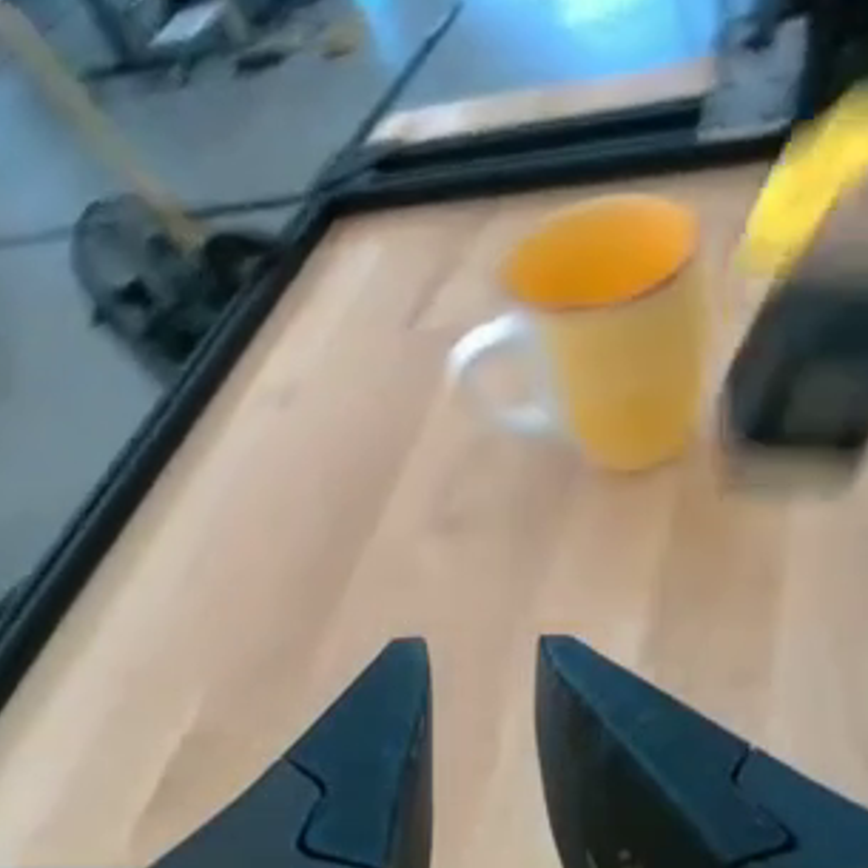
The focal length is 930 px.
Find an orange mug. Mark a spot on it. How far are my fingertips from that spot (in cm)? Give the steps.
Where the fingertips would meet: pixel (475, 667), depth ~ 11.0 cm
Orange mug: pixel (604, 334), depth ~ 36.3 cm
Ahead = object depth - fingertip depth = 36.3 - 11.0 = 25.3 cm
Right of the fingertips ~ 7.5 cm
Down from the fingertips ~ -8.7 cm
Total distance = sqrt(ahead**2 + right**2 + down**2) = sqrt(25.3**2 + 7.5**2 + (-8.7)**2) = 27.8 cm
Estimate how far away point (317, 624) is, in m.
0.428
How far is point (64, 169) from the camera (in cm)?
413.6
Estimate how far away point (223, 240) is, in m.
0.692
